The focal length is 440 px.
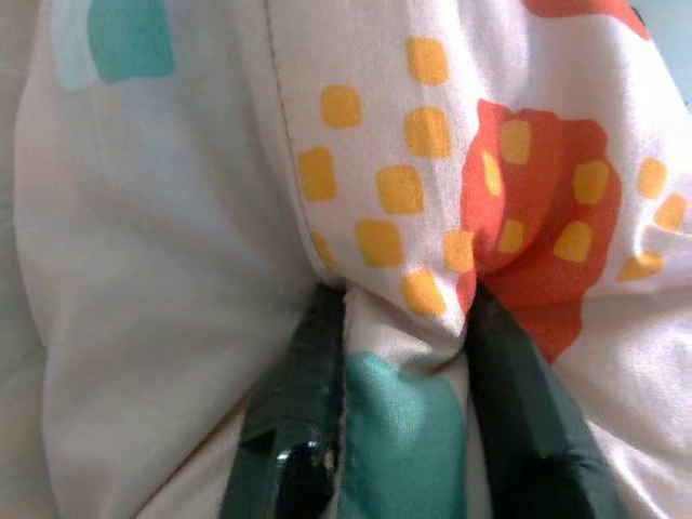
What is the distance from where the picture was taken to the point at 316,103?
7.0cm

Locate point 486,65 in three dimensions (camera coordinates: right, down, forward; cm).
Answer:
(2.6, -3.7, 8.5)

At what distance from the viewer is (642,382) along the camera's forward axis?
99 millimetres

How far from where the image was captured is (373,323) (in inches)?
3.01

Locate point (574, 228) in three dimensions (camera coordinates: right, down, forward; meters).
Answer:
(0.047, -0.006, 0.092)

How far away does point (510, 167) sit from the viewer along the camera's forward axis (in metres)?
0.09

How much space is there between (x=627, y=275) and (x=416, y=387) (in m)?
0.05

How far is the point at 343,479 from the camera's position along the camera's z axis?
79 mm

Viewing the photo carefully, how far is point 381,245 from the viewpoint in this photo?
0.07 m

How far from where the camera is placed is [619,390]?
0.10m

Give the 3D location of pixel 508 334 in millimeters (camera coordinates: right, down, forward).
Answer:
(27, 13, 76)

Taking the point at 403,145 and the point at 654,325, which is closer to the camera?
the point at 403,145

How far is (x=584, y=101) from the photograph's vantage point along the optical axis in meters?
0.09

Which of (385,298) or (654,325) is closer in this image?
(385,298)

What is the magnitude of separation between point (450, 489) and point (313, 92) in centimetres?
7.1

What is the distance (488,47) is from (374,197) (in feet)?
0.13

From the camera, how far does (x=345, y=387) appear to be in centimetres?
7.1

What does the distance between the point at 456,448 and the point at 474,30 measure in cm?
7.7

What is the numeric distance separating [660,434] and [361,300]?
0.233 ft
